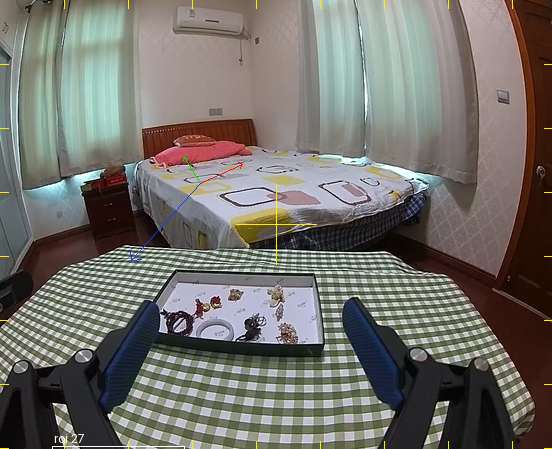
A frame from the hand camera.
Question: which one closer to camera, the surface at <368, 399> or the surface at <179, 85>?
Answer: the surface at <368, 399>

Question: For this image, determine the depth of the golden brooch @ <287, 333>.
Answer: about 0.42 m

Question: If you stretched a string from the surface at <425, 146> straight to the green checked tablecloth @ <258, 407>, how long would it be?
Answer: about 1.72 m

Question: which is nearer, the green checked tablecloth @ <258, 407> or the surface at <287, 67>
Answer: the green checked tablecloth @ <258, 407>

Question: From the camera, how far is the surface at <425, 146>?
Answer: about 1.43 m

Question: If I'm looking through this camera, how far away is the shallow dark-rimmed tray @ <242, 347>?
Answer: about 0.38 m

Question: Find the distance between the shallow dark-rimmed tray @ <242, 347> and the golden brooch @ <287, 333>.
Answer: about 0.09 m

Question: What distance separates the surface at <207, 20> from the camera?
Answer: about 2.17 m

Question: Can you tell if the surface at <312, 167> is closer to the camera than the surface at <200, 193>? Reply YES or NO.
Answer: NO

